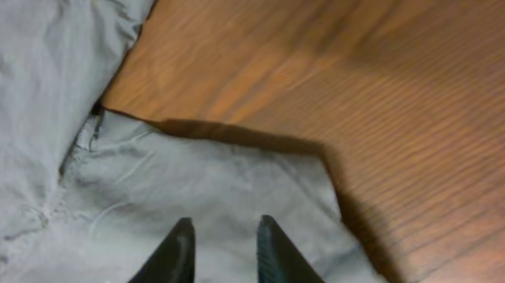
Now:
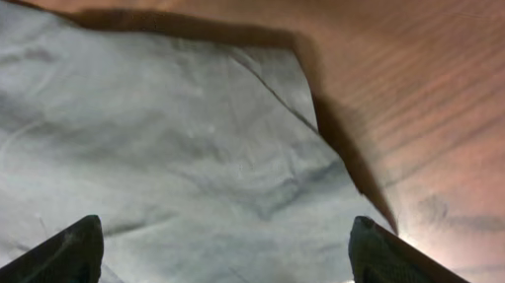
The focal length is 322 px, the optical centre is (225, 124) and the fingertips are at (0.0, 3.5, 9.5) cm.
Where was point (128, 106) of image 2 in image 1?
[194, 194]
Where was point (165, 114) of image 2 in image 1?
[222, 202]
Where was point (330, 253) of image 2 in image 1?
out of view
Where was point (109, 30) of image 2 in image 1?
[185, 137]
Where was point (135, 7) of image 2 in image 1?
[208, 121]
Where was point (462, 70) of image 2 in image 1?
[455, 191]
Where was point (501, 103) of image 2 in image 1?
[493, 221]
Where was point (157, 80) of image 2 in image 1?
[218, 175]
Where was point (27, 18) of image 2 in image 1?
[125, 124]
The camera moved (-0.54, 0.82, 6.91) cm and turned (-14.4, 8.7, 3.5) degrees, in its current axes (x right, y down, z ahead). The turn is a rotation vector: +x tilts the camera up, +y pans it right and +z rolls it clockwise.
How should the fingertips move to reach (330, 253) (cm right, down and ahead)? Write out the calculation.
Same point in image 1: out of view, so can't triangulate
Estimated depth ≈ 21.0 cm
Right of the camera = (x - centre x) · depth / focal length = (330 - 225) · 21.0 / 322 = 6.8 cm
Down from the camera = (y - centre y) · depth / focal length = (253 - 124) · 21.0 / 322 = 8.4 cm
Offset = (right, down, depth) - fingertips = (6.8, 8.4, 21.0) - (0.0, 3.5, 9.5) = (6.8, 4.9, 11.5) cm
If I closed now, would that point be between the fingertips? no
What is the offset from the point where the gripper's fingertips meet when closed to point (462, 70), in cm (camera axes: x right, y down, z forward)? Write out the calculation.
Same point in image 1: (455, 191)
Lens distortion: small
Corrected for the turn = (455, 191) rotated by (14.4, -8.7, -3.5) degrees = (386, 96)
Parallax in x = 386 - 462 = -76 px
Pixels from centre = 386 - 225 = 161 px
Depth = (focal length · move right - pixels from centre · move ahead) / parallax = (322 · (-0.54) - 161 · 6.91) / (-76) = (-173.88 - 1112.51) / (-76) = -1286.39 / (-76) = 16.9 cm
Right of the camera ≈ 12.7 cm
Down from the camera ≈ -2.9 cm
Offset = (right, down, depth) - fingertips = (12.7, -2.9, 16.9) - (0.0, 3.5, 9.5) = (12.7, -6.4, 7.4) cm
If I closed now, would that point be between the fingertips? no
